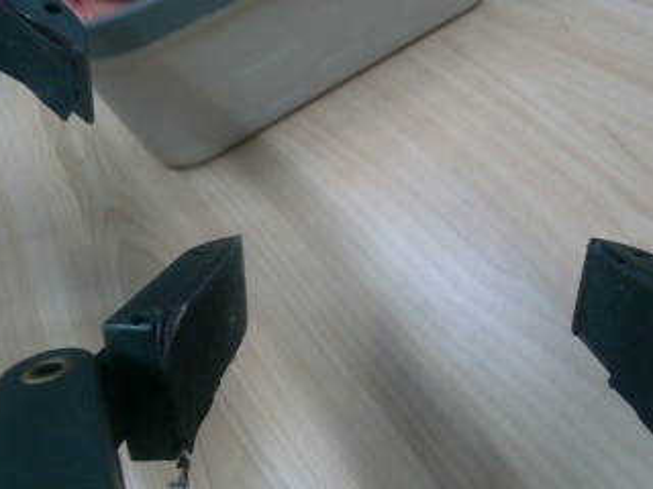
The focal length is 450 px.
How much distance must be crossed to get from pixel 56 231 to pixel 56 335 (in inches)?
2.62

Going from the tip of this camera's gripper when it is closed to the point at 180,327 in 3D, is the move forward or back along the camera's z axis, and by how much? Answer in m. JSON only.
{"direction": "back", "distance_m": 0.041}

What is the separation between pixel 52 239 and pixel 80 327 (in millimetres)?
64

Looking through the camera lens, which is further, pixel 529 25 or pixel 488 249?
pixel 529 25

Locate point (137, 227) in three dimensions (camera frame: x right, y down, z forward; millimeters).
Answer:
(-97, -9, 239)

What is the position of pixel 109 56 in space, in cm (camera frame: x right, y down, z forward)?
(-8.8, -7.7, 18.9)

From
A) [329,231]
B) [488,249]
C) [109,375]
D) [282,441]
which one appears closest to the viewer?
[109,375]

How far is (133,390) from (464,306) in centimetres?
13.5

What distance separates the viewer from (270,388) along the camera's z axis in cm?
17.4

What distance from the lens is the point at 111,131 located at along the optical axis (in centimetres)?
29.2

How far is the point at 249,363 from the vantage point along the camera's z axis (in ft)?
0.595

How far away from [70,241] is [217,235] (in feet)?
0.271

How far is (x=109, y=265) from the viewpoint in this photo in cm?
22.8

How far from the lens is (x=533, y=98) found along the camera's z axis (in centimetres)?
23.1

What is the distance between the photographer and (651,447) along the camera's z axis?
0.133m

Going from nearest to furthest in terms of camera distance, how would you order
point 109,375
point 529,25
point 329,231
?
point 109,375
point 329,231
point 529,25

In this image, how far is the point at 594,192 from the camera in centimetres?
19.0

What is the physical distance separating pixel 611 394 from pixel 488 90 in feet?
0.557

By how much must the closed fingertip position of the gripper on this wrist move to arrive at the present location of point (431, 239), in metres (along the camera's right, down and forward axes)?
(0.028, -0.009, 0.084)

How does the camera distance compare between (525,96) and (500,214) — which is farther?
(525,96)

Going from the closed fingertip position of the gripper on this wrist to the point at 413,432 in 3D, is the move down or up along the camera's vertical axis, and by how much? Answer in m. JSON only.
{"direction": "down", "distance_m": 0.060}

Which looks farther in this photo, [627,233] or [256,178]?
[256,178]

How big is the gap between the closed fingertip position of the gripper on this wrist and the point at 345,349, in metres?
0.074

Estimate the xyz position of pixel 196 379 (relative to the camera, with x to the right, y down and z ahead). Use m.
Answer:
(-0.021, 0.023, 0.076)

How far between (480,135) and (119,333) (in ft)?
0.671

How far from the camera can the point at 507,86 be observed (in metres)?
0.240

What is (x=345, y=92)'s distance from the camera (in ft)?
0.871
